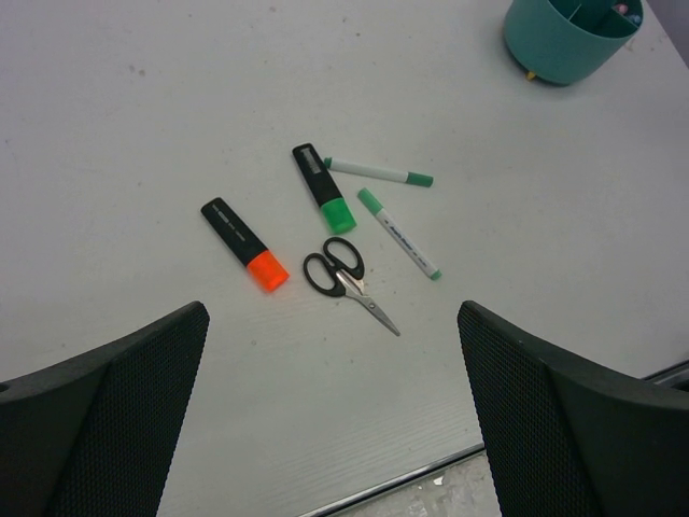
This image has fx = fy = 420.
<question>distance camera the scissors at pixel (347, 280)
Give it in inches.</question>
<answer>Approx. 16.2 inches.</answer>
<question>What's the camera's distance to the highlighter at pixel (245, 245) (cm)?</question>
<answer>Approx. 38.8 centimetres.</answer>
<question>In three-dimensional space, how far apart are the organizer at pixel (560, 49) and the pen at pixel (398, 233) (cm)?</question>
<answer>Approx. 31.3 centimetres.</answer>
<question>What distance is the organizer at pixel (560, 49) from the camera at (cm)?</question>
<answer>Approx. 50.5 centimetres.</answer>
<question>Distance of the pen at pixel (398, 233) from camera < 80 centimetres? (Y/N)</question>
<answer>Y.</answer>
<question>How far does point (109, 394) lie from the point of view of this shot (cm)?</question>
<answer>Approx. 9.0 centimetres.</answer>
